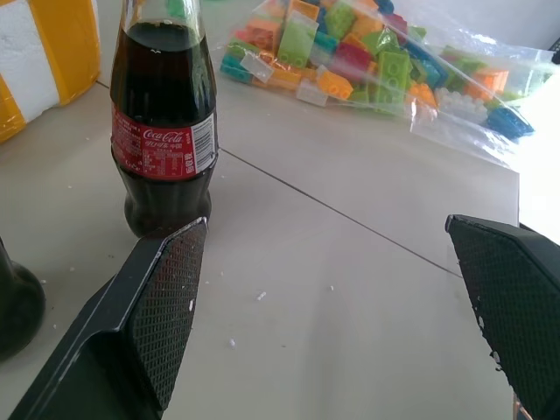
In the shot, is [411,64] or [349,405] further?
[411,64]

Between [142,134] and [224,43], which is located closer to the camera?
[142,134]

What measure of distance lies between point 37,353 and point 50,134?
176mm

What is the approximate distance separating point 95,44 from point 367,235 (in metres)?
0.281

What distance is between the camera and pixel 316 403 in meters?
0.204

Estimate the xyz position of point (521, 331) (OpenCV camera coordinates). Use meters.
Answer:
(0.049, 0.024, 0.068)

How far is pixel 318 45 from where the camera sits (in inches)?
15.10

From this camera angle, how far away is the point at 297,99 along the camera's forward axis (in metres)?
0.399

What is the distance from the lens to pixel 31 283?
19.7cm

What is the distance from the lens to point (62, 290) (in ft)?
0.675

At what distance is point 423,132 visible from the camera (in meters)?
0.408

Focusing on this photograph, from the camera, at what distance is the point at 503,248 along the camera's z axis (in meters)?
0.075

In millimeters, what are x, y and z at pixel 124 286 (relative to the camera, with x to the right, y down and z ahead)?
(-28, 14, 63)

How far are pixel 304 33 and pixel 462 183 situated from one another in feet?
0.793

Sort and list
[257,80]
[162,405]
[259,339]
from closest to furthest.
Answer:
[162,405] < [259,339] < [257,80]

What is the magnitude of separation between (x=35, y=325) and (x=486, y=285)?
0.711 feet

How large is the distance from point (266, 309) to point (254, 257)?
0.131 ft

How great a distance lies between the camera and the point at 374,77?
397 millimetres

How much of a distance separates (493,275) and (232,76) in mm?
363

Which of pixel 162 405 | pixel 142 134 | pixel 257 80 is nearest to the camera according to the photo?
pixel 162 405

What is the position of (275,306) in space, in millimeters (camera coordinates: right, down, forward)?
(-1, 67, 236)

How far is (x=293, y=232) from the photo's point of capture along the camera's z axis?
0.280 metres

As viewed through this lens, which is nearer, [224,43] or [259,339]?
[259,339]
